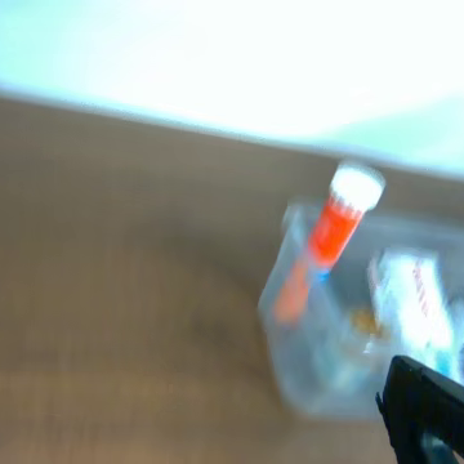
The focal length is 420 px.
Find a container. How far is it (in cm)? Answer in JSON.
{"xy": [331, 360], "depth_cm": 25.8}
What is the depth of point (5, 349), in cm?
28.5
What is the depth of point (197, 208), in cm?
47.1
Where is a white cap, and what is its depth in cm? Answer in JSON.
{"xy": [357, 184], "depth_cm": 29.1}
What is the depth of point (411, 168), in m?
0.72
